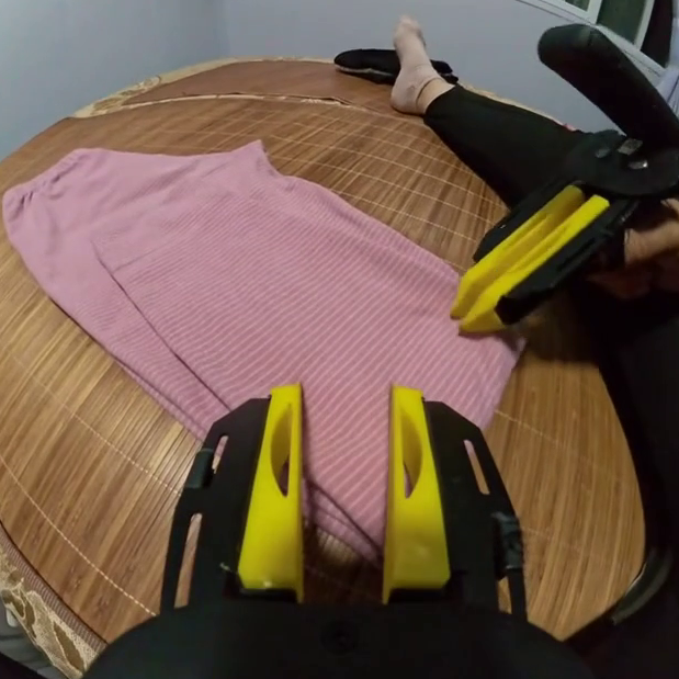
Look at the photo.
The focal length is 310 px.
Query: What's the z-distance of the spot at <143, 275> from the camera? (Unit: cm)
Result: 22.6
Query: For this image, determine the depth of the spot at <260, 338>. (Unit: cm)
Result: 20.5
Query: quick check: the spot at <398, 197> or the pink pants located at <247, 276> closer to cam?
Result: pink pants located at <247, 276>
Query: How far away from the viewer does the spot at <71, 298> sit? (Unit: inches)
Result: 8.7
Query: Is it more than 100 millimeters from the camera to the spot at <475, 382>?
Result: Yes.
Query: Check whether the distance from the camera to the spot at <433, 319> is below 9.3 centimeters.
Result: No.
